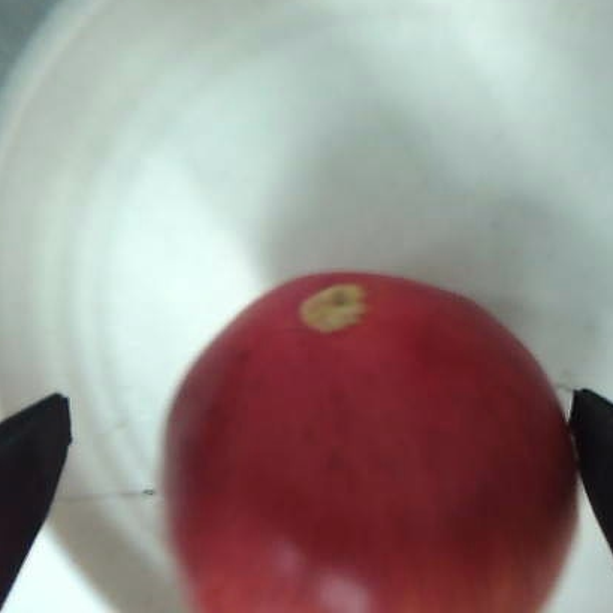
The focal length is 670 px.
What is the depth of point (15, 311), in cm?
17.2
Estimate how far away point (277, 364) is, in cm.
11.0
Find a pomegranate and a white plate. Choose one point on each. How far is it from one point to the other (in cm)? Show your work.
Pomegranate: at (368, 449), depth: about 9.9 cm
White plate: at (428, 90), depth: about 14.7 cm
Difference in the image plane: about 6.6 cm
Depth difference = 14.7 - 9.9 = 4.8 cm
Total distance = sqrt(difference in the image plane^2 + depth difference^2) = sqrt(6.6^2 + 4.8^2) = 8.2 cm
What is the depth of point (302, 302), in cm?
12.1
